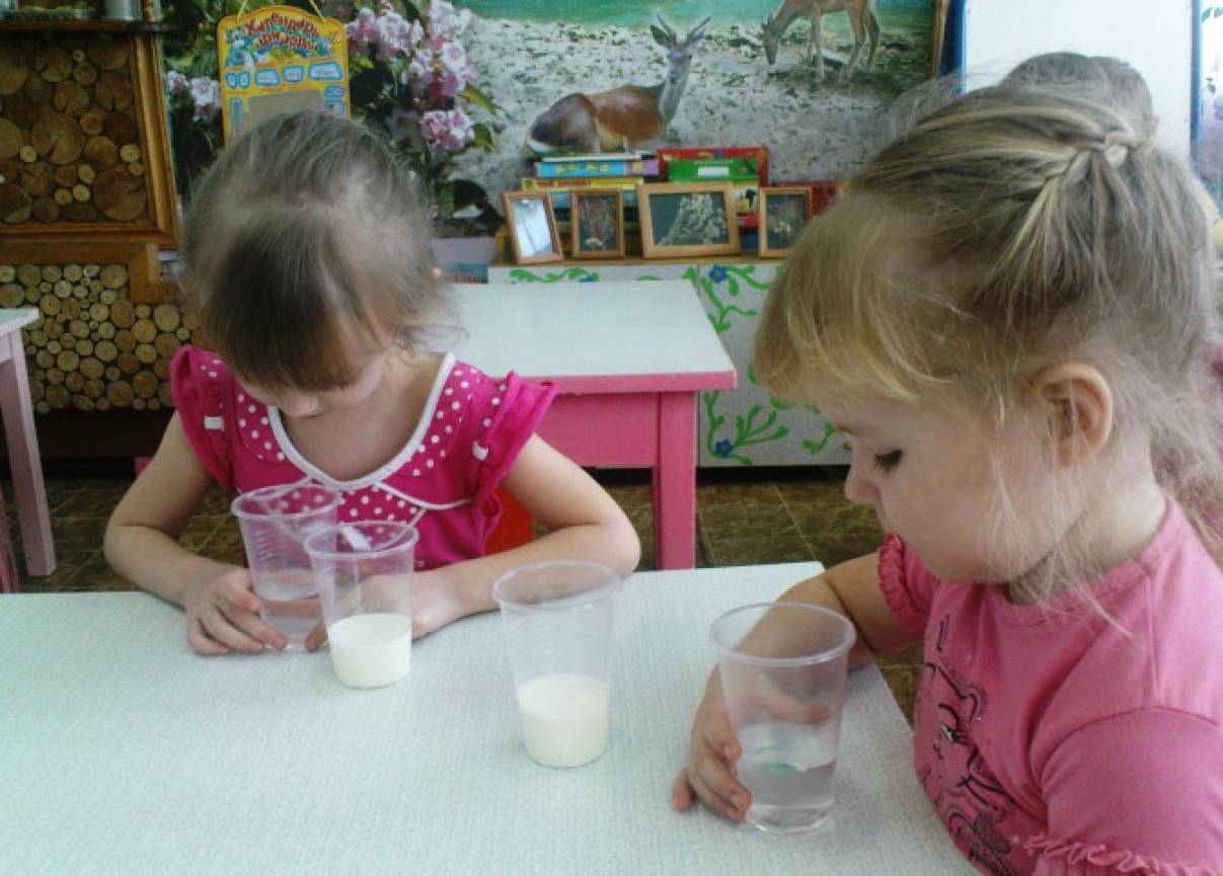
Q1. The girl in pink polka dot dress near (340, 391) is how far from the camera (millimetres)? Reply in plain English.
A1. 1115mm, roughly.

Q2. The clear plastic cup near (785, 708) is how far from the camera (millimetres)? Reply in plain English.
A2. 896mm, roughly.

Q3. real length of the clear plastic cup near (785, 708) (millimetres)? Reply in plain English.
A3. About 117mm, I think.

Q4. Please estimate how far the girl in pink polka dot dress near (340, 391) lies from the clear plastic cup near (785, 708). In millimetres, please. Reply in plain English.
A4. ~379mm

Q5. check: width of the clear plastic cup near (785, 708) < 100mm? (yes/no)
A5. yes

Q6. Give your best guess for how wide the girl in pink polka dot dress near (340, 391) is. In millimetres, please. Reply in plain English.
A6. Approximately 250mm.

